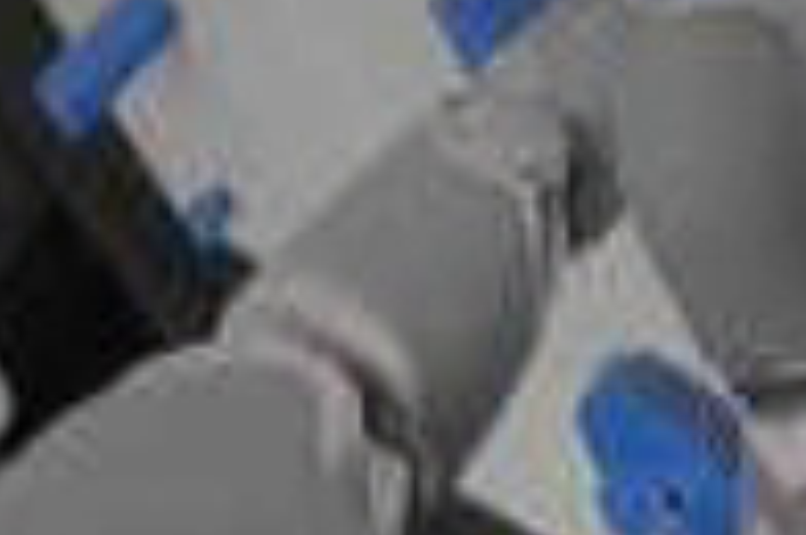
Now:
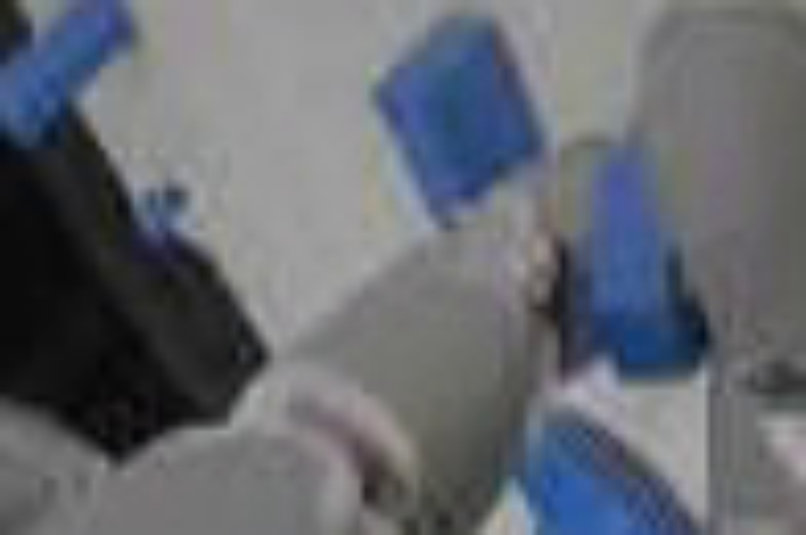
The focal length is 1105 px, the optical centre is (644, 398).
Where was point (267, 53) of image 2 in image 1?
[313, 19]
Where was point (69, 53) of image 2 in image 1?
[107, 59]
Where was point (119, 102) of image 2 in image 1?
[160, 104]
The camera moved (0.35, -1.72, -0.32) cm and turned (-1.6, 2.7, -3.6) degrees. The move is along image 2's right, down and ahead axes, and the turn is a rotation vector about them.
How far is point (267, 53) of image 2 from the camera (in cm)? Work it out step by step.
Match in image 1: (313, 19)
Lens distortion: too large to triangulate
Depth by eye ~ 22.4 cm
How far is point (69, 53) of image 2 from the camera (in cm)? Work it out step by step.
Match in image 1: (107, 59)
Lens distortion: too large to triangulate
Depth by eye ~ 24.1 cm
